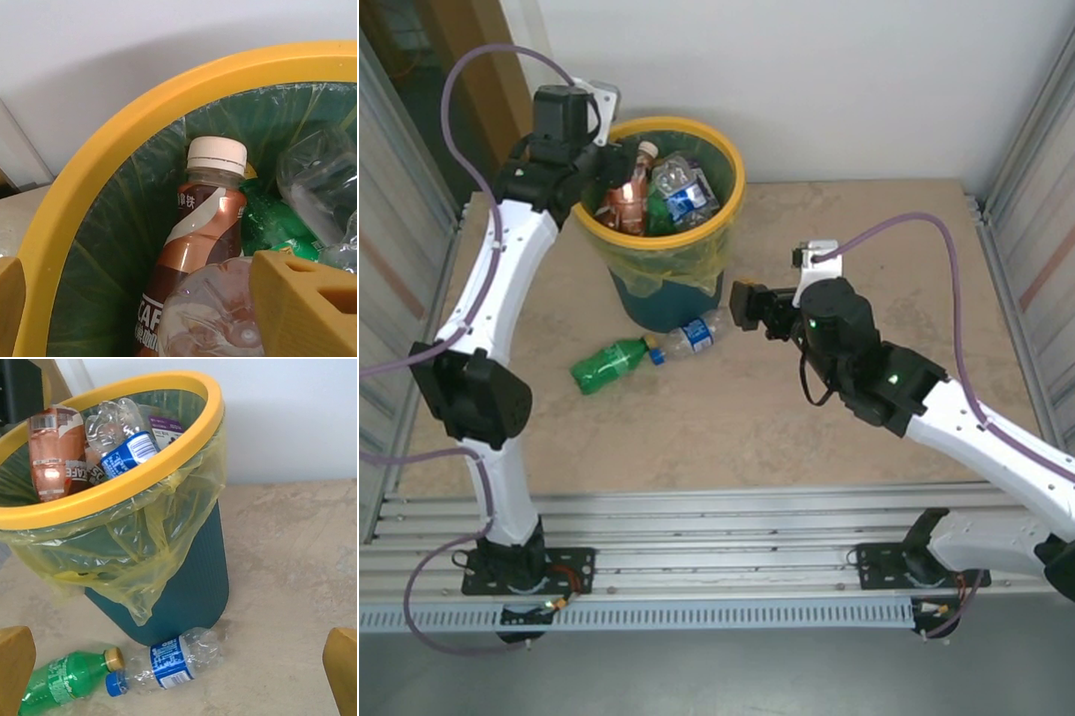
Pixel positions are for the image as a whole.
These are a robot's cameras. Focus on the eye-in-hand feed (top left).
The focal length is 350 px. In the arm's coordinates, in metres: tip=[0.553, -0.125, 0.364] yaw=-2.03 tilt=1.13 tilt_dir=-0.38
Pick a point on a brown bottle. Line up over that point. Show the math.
Brown bottle: at (206, 217)
Spot straight below the gripper: (160, 324)
Error right in the picture: about 0.027 m
Error up in the picture: about 0.049 m
Picture right, in the arm's axes = (cos(yaw), sin(yaw)) = (cos(-2.03), sin(-2.03)) = (-0.443, -0.896)
Picture up, in the arm's axes = (-sin(yaw), cos(yaw)) = (0.896, -0.443)
Move = error right * picture right + error up * picture up = 0.027 * (-0.443, -0.896) + 0.049 * (0.896, -0.443) = (0.032, -0.046) m
Target = tip + move = (0.553, -0.125) + (0.032, -0.046) = (0.585, -0.171) m
Length of the move = sqrt(0.032^2 + (-0.046)^2) = 0.056 m
Lined up before the move (within 0.02 m)? 0.056 >= 0.02, so no
